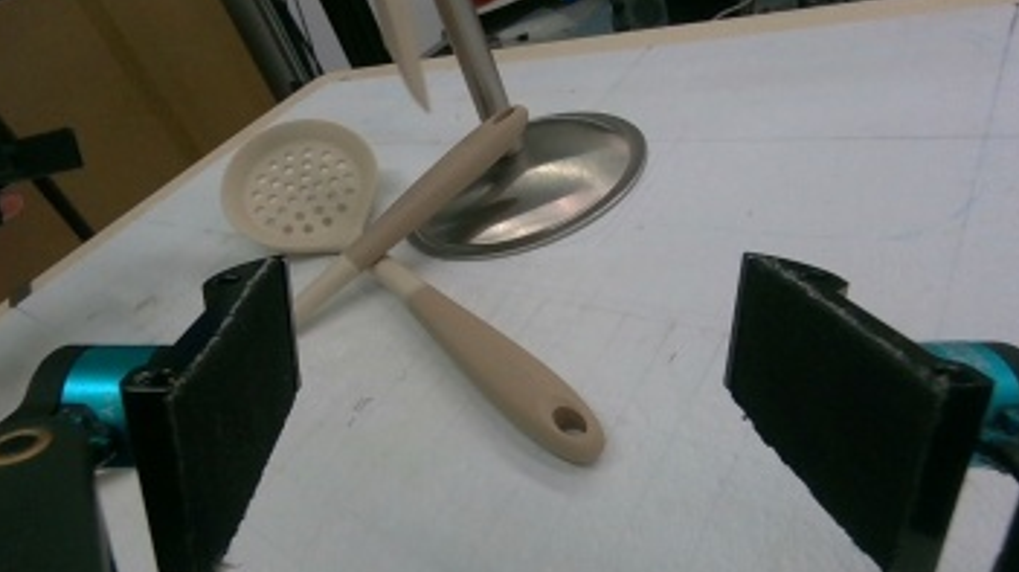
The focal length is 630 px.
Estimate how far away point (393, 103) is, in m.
0.576
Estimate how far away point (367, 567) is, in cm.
20.4
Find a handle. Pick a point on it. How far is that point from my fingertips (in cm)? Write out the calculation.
Where the fingertips would meet: pixel (496, 306), depth ~ 11.2 cm
Handle: pixel (544, 407), depth ~ 20.9 cm
Forward = object depth - fingertip depth = 20.9 - 11.2 = 9.7 cm
Right of the fingertips ~ 2.3 cm
Down from the fingertips ~ 3.9 cm
Distance = sqrt(forward**2 + right**2 + down**2) = sqrt(9.7**2 + 2.3**2 + 3.9**2) = 10.7 cm
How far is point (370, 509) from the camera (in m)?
0.223
